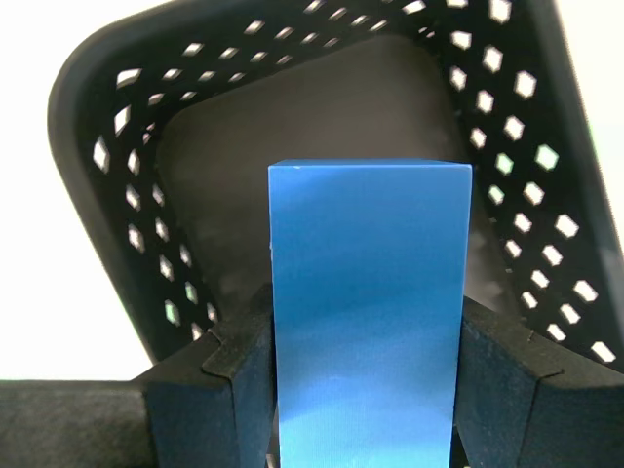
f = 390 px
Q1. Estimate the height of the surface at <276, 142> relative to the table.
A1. approximately 0mm

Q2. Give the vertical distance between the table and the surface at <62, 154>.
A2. approximately 57mm

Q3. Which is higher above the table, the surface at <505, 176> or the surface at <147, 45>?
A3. the surface at <147, 45>

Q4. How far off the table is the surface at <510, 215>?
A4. approximately 19mm

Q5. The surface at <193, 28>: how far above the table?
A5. approximately 51mm

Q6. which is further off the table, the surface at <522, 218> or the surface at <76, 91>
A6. the surface at <76, 91>

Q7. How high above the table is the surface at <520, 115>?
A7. approximately 40mm

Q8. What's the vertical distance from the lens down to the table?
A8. approximately 158mm

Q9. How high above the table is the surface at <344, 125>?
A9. approximately 0mm

